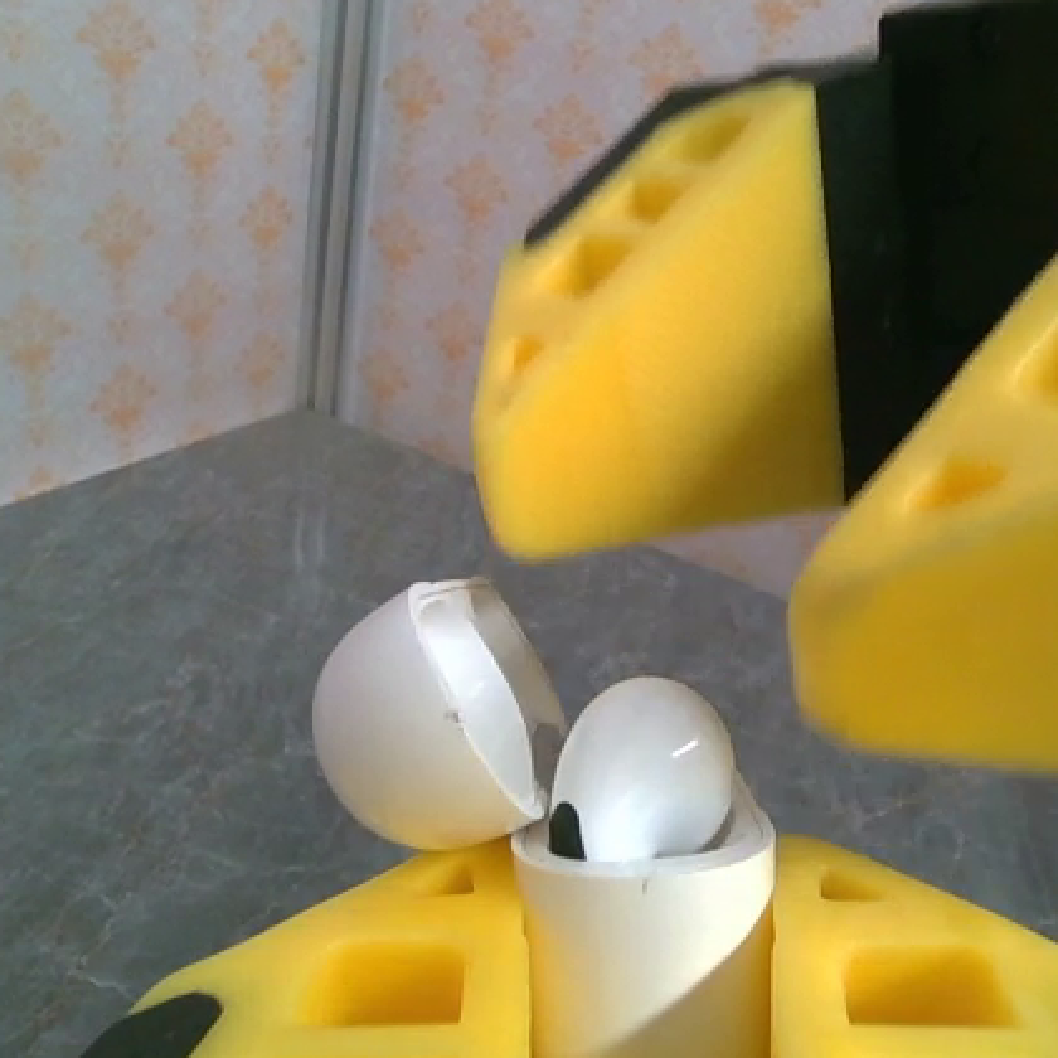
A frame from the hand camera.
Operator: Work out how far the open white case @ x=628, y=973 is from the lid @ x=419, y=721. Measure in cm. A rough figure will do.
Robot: 2 centimetres
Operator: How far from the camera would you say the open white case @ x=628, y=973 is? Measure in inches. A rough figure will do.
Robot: 3 inches
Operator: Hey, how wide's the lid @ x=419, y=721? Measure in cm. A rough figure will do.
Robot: 2 centimetres
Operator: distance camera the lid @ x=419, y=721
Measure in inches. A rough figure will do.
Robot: 3 inches
